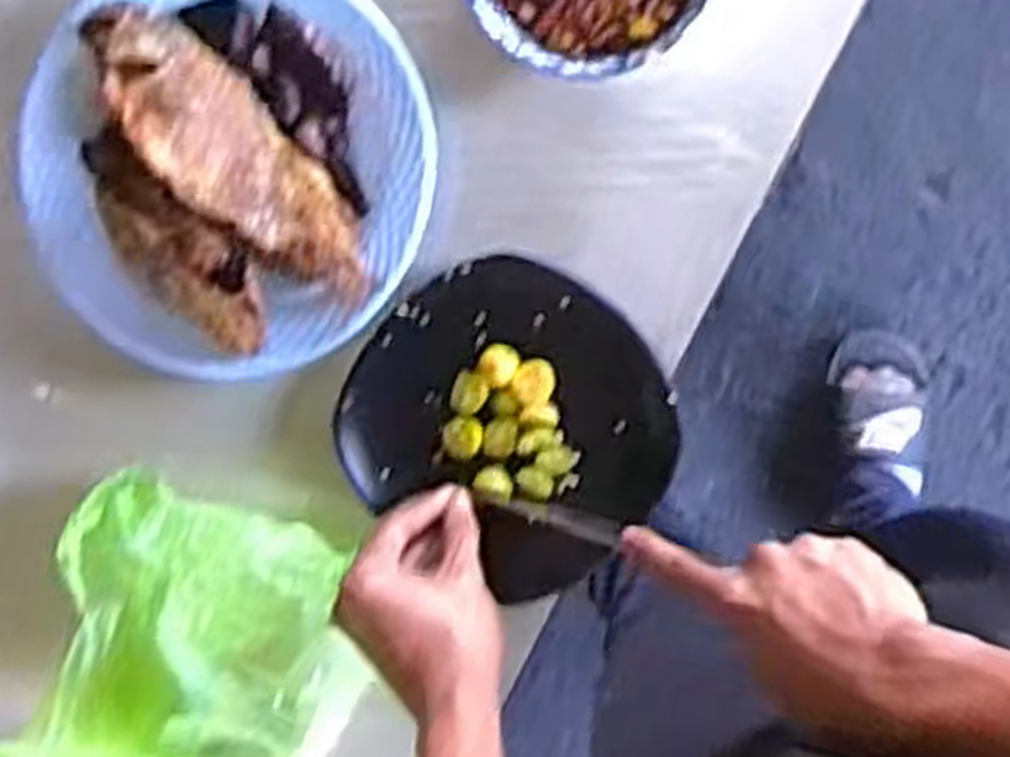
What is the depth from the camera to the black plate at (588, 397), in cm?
78.6
